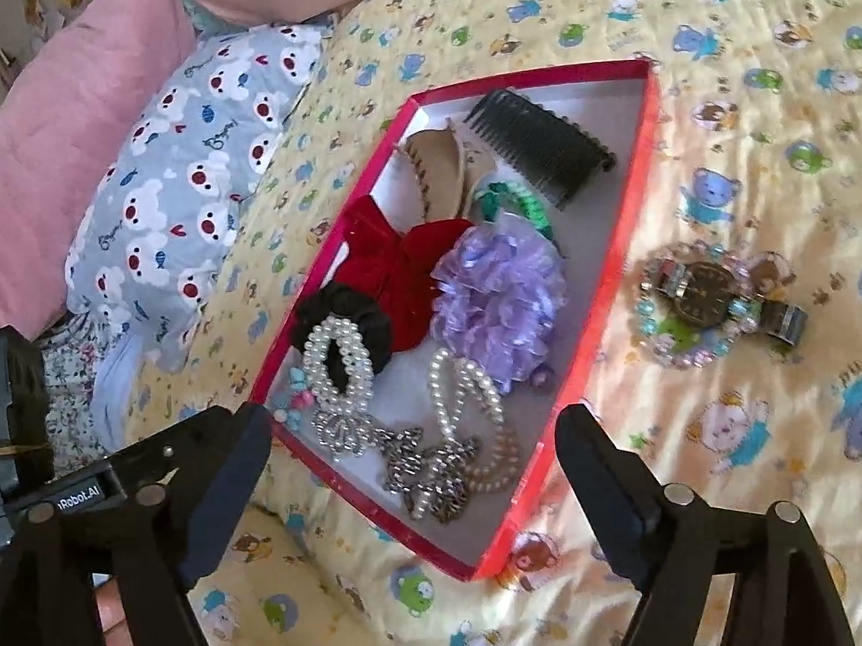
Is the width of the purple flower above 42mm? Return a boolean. True
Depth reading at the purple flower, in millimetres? Around 189mm.
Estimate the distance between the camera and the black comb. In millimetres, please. Around 254mm.
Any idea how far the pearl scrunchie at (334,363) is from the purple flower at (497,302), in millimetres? Around 120mm.
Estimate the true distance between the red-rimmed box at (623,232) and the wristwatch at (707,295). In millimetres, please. Around 50mm.
